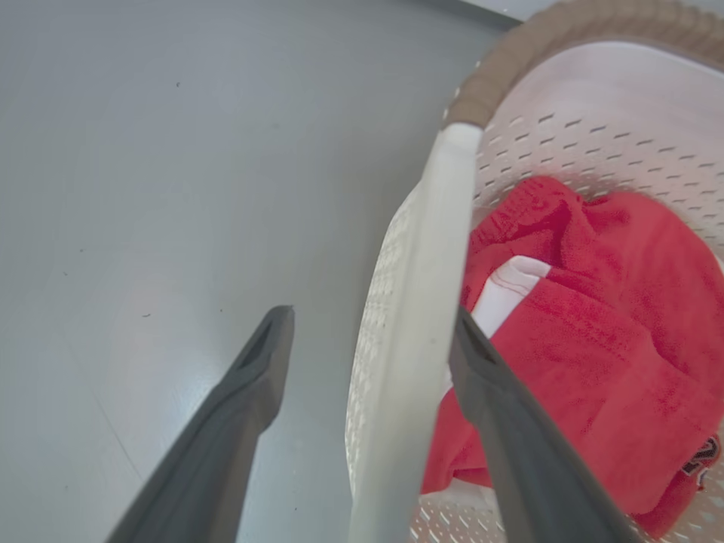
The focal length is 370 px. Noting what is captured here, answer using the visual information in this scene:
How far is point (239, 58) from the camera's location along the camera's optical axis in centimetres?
21.4

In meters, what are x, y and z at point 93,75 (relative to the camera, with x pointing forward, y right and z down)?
(0.207, -0.156, -0.113)

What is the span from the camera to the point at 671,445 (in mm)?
169

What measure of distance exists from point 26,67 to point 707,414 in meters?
0.404

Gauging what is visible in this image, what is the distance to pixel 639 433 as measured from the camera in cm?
16.8

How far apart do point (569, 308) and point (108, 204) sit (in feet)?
0.813

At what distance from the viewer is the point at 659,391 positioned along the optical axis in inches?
6.47

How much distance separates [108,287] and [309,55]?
0.175 m

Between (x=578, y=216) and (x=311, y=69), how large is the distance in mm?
168

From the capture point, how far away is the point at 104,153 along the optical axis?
208 millimetres

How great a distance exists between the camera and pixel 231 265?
212mm

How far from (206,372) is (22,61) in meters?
0.208

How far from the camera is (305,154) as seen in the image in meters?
0.213

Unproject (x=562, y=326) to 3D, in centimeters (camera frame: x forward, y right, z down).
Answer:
(16.6, 9.2, 2.5)

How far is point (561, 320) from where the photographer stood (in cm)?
16.5

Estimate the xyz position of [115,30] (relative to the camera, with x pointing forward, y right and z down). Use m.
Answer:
(0.208, -0.145, -0.141)

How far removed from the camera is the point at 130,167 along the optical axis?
210 mm

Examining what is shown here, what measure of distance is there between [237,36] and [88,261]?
0.155 metres
